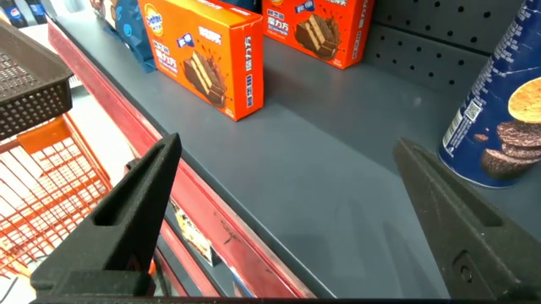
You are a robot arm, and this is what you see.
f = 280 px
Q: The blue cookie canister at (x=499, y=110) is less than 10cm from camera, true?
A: nope
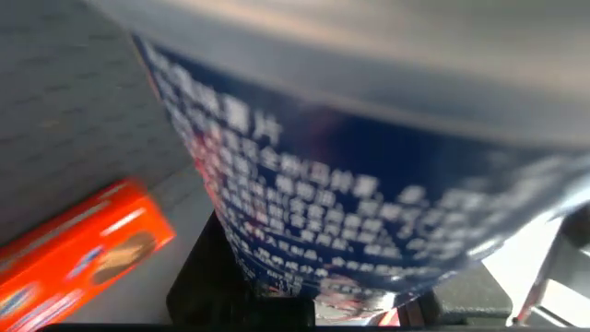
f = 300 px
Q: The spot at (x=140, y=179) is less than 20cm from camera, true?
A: nope
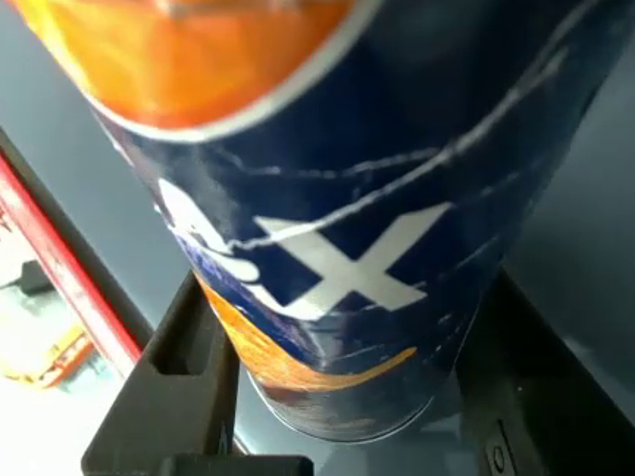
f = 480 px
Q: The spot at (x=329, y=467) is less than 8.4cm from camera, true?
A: nope
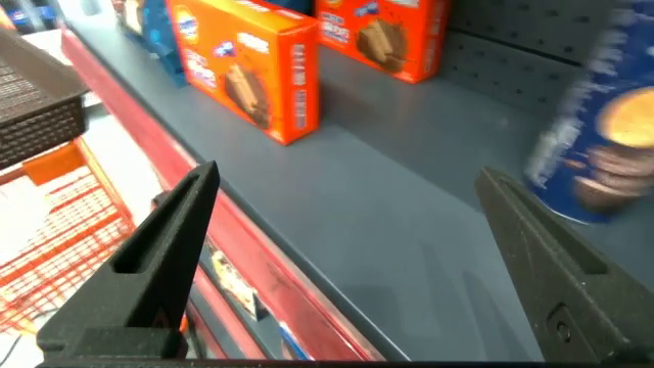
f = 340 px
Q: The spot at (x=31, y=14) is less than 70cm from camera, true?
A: nope
